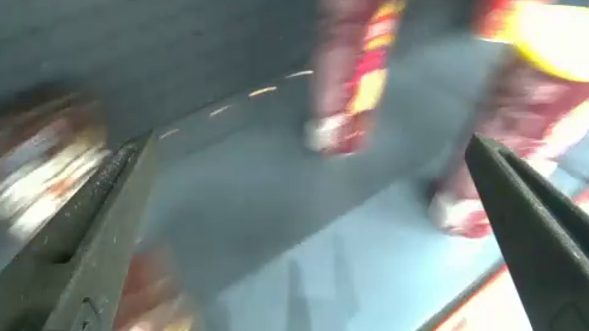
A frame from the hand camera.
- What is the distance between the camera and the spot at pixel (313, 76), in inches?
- The depth is 19.8 in.
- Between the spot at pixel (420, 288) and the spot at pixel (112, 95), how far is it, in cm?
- ~32.6 cm
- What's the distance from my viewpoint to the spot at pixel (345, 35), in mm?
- That's 341 mm.
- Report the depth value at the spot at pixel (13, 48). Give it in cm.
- Maybe 27.9 cm.
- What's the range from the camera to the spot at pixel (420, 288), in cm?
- I'd estimate 36.3 cm.
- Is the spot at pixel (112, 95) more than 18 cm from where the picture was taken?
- yes
